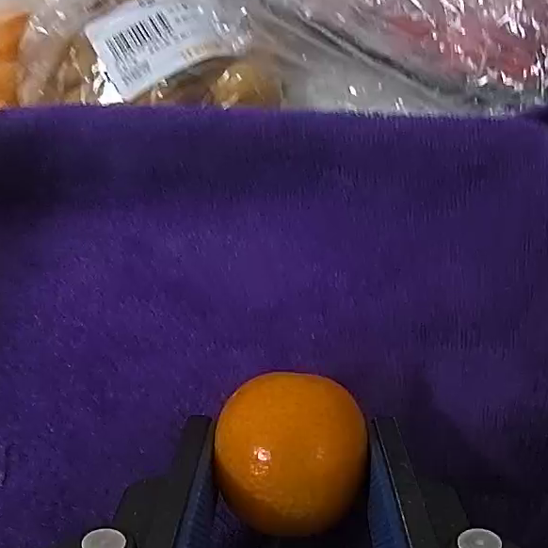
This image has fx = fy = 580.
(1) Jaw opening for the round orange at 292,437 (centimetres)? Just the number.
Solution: 2.9
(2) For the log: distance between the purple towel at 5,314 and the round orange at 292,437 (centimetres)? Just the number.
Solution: 10.6
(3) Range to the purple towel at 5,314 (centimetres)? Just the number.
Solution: 16.1
